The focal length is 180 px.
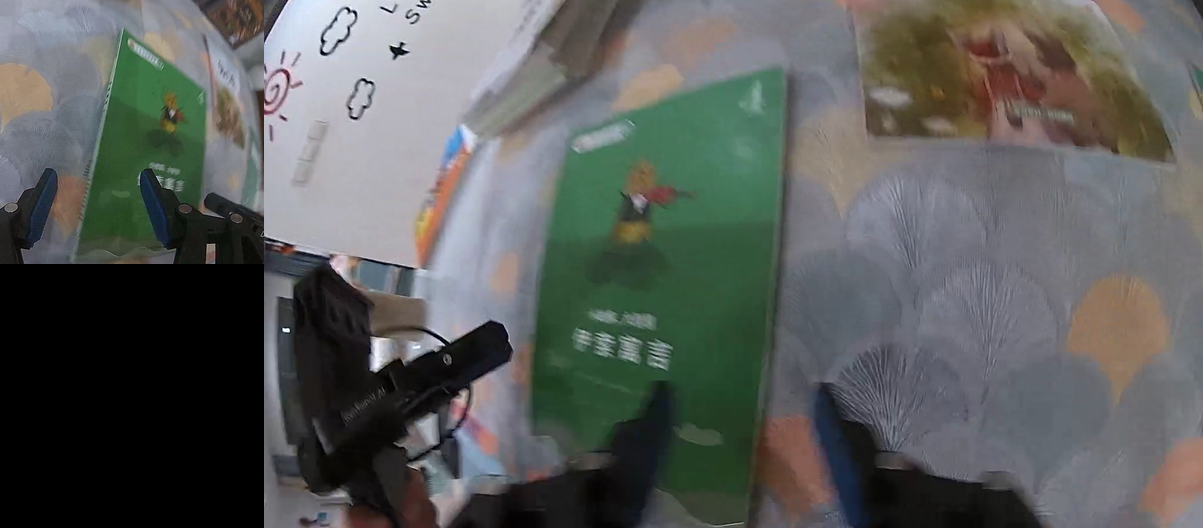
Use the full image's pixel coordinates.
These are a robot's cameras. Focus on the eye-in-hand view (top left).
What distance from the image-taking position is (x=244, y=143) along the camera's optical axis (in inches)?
15.09

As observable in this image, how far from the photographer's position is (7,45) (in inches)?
3.98

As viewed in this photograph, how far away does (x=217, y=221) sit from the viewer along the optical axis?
7.4cm

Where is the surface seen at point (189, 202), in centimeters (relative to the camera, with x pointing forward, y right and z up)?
(20.7, 7.4, -8.6)

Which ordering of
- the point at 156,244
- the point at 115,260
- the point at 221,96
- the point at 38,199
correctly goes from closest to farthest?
the point at 38,199 < the point at 115,260 < the point at 156,244 < the point at 221,96

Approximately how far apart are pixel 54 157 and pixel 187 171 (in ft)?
0.511

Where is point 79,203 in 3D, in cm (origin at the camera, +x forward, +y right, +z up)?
(12.3, -3.6, -5.2)

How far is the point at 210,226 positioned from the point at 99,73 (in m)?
0.138

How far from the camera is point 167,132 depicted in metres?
0.194

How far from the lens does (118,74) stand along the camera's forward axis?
0.163 m

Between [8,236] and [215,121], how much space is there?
0.987 feet

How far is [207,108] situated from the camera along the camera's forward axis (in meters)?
0.270

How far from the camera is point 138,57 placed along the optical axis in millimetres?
185

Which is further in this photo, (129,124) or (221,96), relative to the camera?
(221,96)

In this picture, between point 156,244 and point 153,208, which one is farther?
point 156,244

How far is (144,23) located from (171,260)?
0.958ft

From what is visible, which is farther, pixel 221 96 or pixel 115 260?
pixel 221 96

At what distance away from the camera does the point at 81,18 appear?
0.147 meters

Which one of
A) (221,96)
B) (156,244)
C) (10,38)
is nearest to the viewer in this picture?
(10,38)

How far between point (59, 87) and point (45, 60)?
2.4 cm

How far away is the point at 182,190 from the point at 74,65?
172mm

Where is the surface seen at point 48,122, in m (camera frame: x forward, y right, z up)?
(0.117, -0.057, 0.007)

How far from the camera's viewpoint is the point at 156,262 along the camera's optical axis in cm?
16.4
